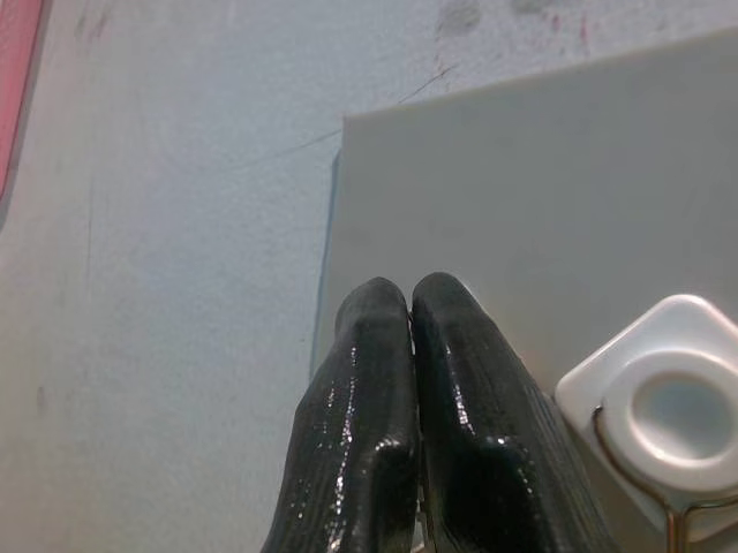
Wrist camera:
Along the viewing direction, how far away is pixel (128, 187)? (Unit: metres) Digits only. 0.283
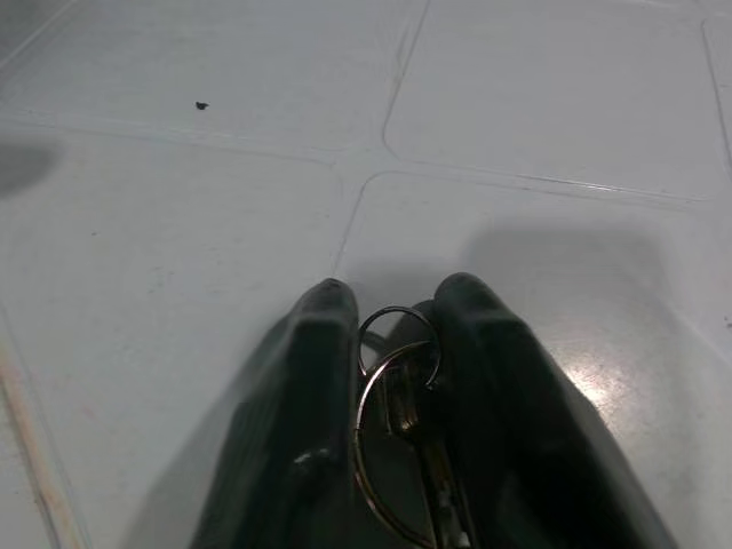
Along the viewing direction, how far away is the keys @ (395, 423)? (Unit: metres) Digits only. 0.094
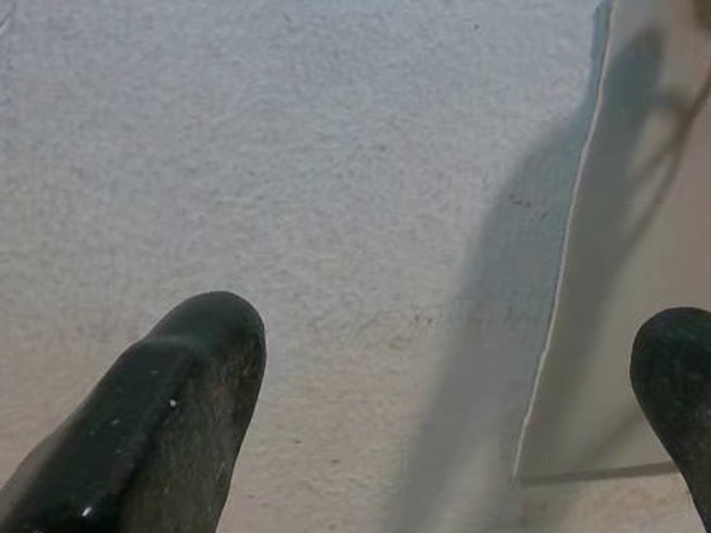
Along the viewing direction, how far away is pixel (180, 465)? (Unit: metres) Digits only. 0.069
